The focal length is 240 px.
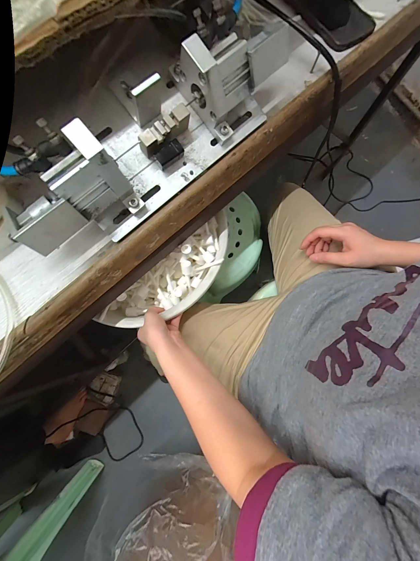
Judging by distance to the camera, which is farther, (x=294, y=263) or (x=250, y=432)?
(x=294, y=263)

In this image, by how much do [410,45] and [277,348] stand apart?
26.72 inches

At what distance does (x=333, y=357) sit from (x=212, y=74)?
1.045 feet

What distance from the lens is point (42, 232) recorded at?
0.247 meters

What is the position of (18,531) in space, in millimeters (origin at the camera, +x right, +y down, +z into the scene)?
(-645, 849, 834)

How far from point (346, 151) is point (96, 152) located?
41.46 inches

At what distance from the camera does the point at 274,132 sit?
14.11 inches

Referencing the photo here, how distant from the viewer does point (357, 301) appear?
0.262 metres

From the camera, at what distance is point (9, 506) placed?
0.851 meters

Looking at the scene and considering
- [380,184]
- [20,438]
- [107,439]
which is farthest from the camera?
[380,184]

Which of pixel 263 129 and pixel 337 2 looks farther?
pixel 337 2

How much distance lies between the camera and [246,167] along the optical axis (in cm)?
38.0

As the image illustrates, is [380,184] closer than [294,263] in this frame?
No

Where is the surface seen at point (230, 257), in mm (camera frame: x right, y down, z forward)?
(55, -61, 631)

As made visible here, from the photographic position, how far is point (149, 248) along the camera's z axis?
359 mm

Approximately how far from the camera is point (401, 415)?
12.4cm

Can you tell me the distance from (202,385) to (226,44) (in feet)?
1.369

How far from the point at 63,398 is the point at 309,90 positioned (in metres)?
1.121

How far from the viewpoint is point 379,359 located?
6.58 inches

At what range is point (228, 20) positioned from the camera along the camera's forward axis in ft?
0.868

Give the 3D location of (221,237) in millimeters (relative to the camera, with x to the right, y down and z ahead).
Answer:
(23, -85, 472)

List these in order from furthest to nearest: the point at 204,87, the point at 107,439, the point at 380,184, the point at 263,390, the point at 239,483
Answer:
the point at 380,184
the point at 107,439
the point at 263,390
the point at 204,87
the point at 239,483

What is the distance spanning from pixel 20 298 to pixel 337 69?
575mm
